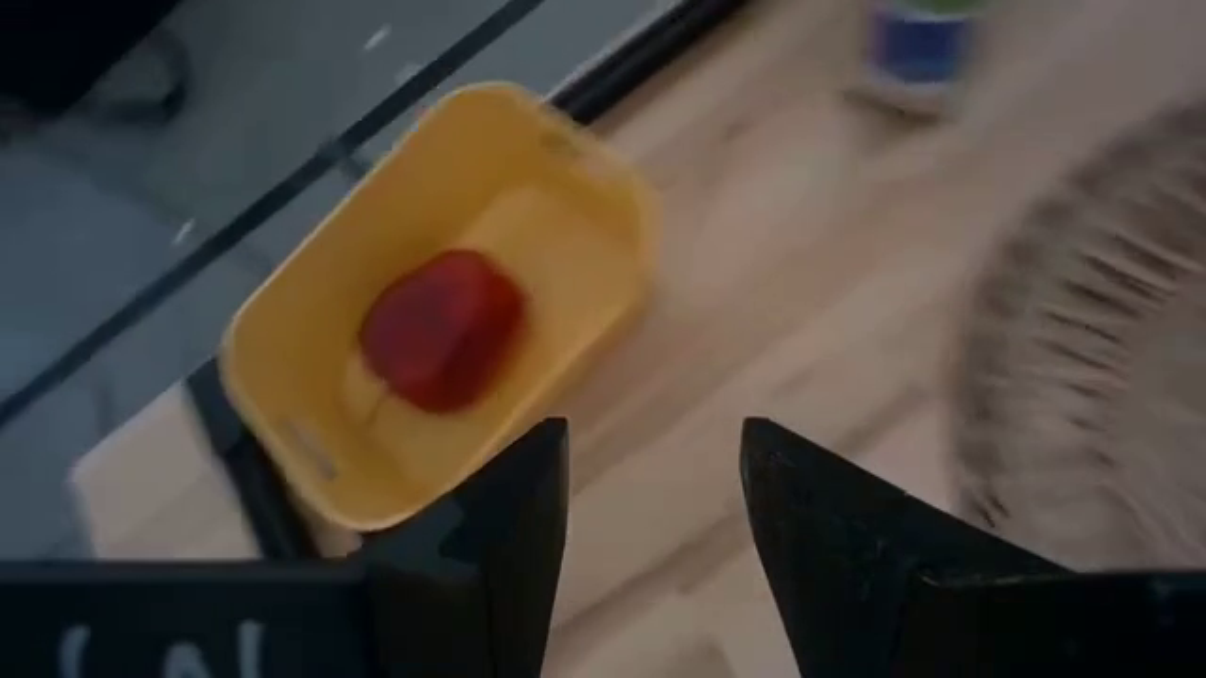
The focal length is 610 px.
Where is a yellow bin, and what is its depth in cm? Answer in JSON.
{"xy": [547, 208], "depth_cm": 35.7}
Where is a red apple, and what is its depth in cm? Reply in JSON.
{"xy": [440, 328], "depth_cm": 27.9}
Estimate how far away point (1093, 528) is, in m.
0.259
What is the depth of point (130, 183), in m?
1.581
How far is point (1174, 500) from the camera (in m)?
0.256
